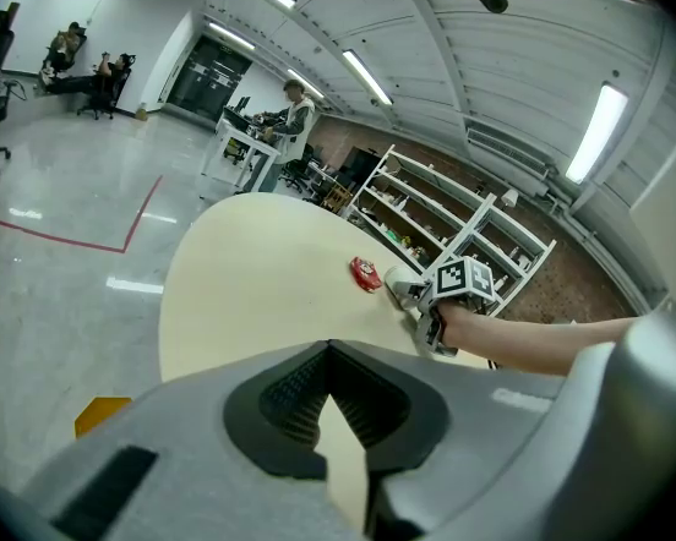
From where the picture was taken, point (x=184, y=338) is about 0.4 ft away.
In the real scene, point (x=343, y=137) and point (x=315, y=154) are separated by 3.3 ft, point to point.
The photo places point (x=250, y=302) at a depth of 0.6 ft.
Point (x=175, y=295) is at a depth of 0.4 ft.
